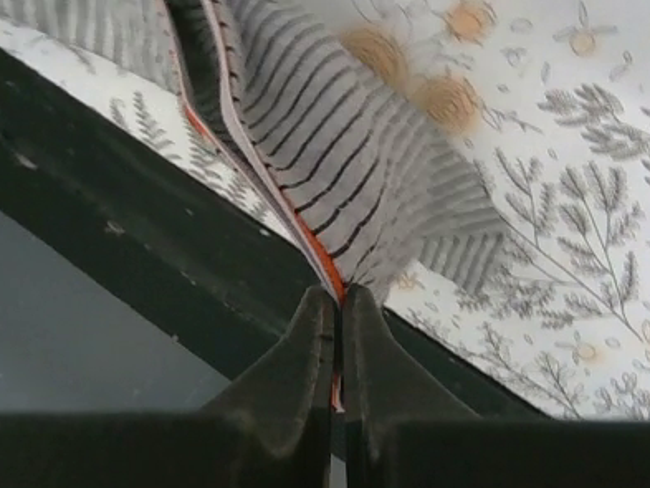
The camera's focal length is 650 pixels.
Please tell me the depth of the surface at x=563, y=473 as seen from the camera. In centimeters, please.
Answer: approximately 3.2 cm
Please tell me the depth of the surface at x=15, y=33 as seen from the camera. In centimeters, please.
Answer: approximately 38.7 cm
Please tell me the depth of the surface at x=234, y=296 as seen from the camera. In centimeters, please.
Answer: approximately 40.2 cm
